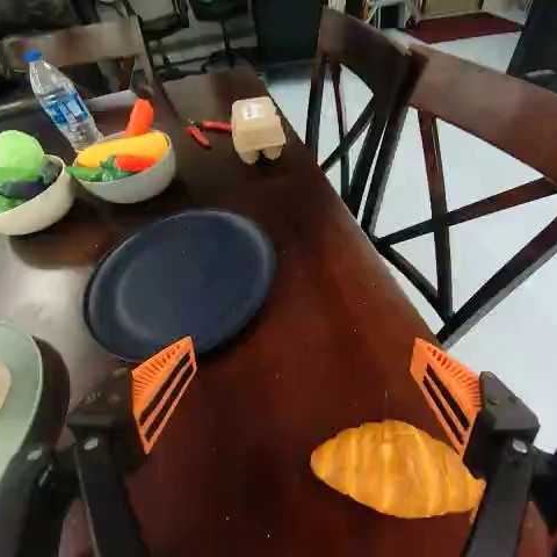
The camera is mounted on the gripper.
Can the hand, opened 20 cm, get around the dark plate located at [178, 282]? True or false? False
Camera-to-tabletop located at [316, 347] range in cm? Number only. 31.6
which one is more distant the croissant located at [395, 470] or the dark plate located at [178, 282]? dark plate
